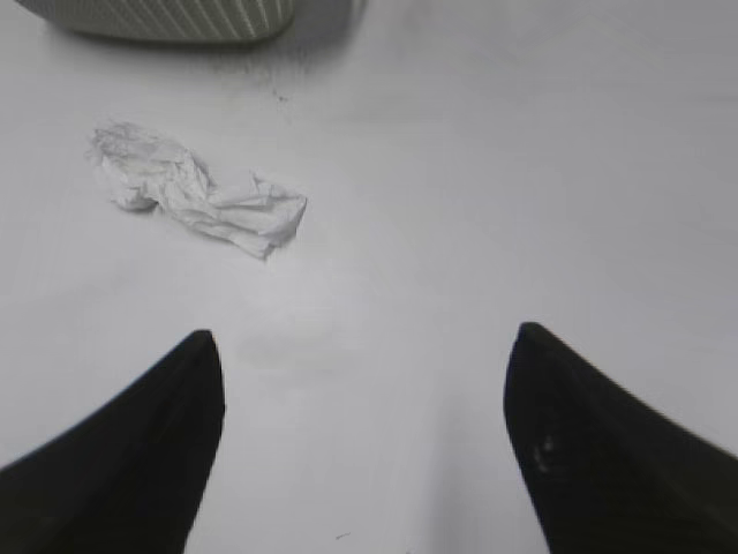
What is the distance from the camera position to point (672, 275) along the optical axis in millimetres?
292

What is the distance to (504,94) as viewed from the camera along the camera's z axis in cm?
33.1

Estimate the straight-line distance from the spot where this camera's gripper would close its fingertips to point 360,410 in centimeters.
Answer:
17.4

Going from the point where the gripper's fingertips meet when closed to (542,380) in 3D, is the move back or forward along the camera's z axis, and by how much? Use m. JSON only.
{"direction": "back", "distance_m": 0.022}

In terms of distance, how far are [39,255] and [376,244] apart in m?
0.194

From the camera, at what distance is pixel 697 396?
275 millimetres

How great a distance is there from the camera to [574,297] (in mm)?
293

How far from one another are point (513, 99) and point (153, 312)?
23.6cm

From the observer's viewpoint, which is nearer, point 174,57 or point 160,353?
point 160,353

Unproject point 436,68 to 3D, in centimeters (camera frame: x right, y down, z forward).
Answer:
(3.9, -11.2, 34.1)

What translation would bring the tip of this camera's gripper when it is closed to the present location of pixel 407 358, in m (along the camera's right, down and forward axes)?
(0.020, 0.027, 0.171)

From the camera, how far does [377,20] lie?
0.355 meters

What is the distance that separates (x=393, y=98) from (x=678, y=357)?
207mm

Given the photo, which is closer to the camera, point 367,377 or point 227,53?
point 367,377

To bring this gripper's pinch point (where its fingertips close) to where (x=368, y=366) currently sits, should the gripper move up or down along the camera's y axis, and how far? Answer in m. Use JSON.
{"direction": "down", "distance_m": 0.032}

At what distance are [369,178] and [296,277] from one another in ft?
0.230

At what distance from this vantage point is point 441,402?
0.933 feet

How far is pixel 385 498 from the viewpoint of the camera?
275mm

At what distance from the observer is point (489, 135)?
324mm

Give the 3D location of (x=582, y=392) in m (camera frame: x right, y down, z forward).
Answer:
(0.034, 0.022, 0.090)

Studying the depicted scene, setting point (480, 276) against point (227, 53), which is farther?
point (227, 53)

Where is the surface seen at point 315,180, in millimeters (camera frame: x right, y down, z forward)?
(-32, -43, 326)

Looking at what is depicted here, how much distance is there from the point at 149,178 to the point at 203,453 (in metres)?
0.255

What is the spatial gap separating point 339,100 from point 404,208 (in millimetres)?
80

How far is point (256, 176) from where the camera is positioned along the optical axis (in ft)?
1.082
